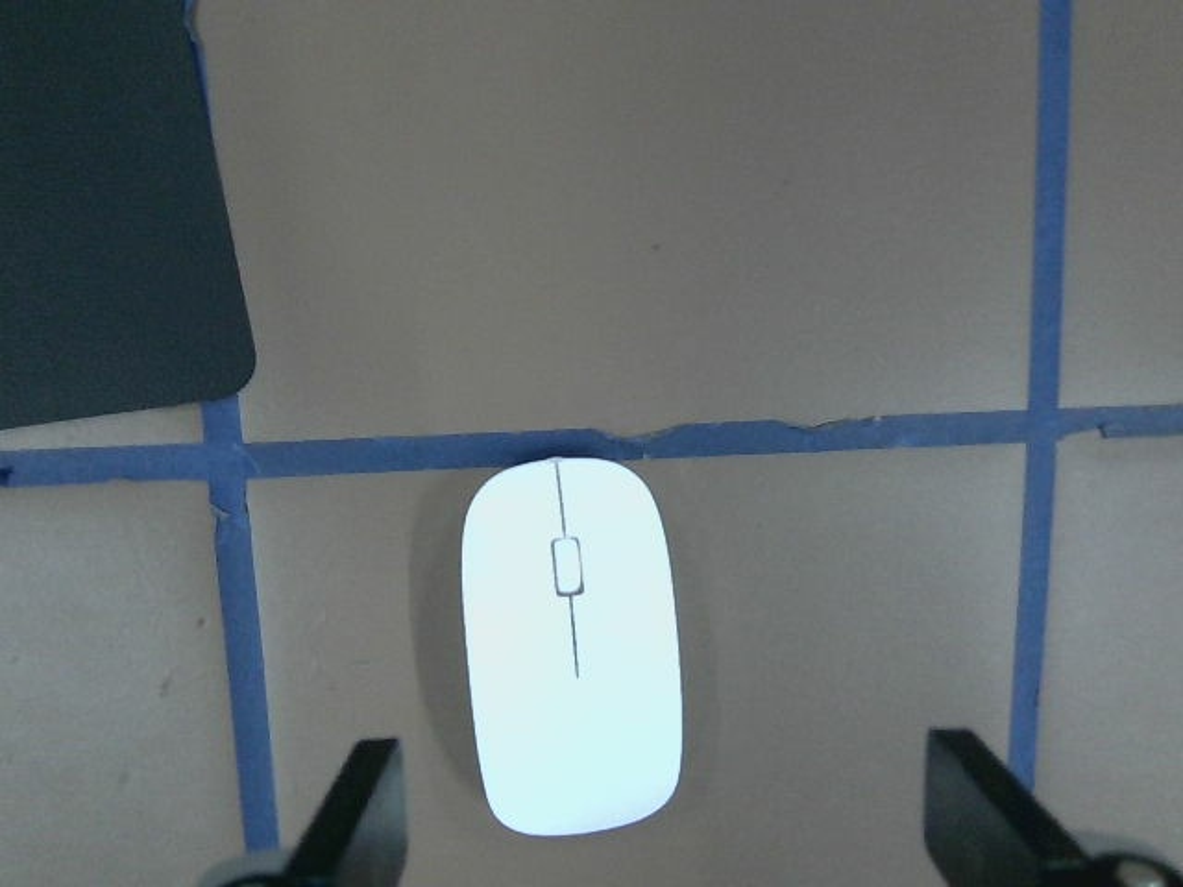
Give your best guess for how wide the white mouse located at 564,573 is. Probably around 2.3 inches.
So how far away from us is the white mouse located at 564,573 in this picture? Looks like 9.1 inches.
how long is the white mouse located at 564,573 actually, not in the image Estimated 4.3 inches.
